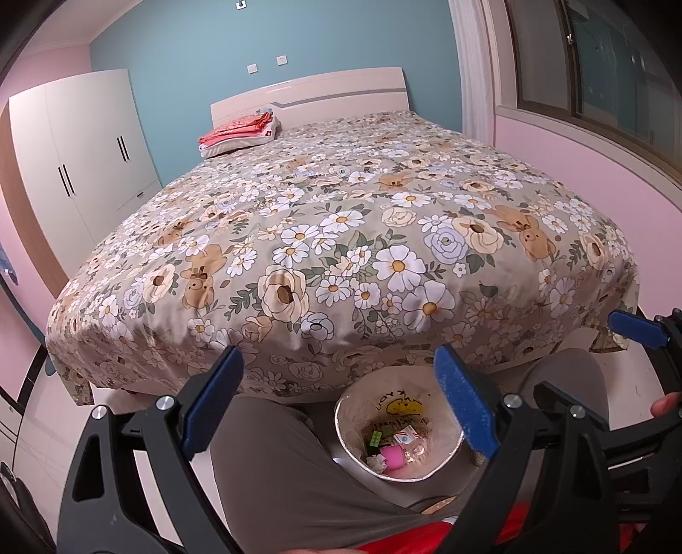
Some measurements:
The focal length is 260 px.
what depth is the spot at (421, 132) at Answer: 1.143 meters
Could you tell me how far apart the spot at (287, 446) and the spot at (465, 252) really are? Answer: 0.366 meters
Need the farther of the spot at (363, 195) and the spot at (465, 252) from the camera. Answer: The spot at (363, 195)
